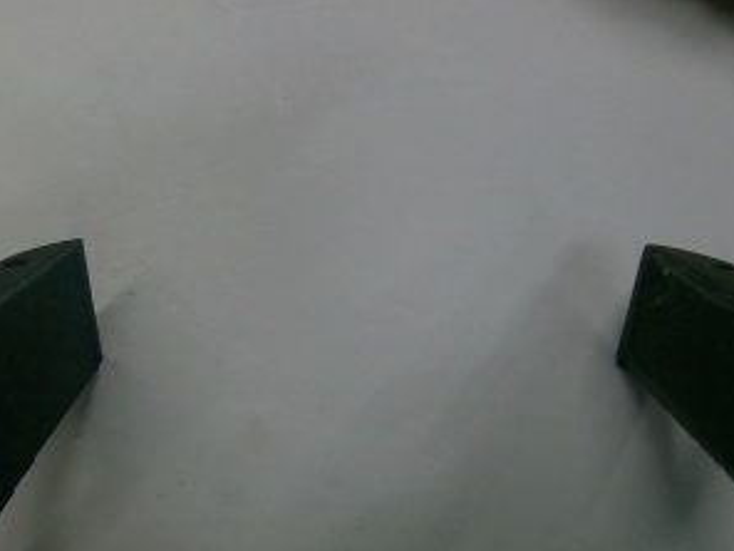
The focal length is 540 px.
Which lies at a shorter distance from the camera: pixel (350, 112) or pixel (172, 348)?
pixel (172, 348)
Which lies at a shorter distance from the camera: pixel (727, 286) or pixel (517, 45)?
pixel (727, 286)
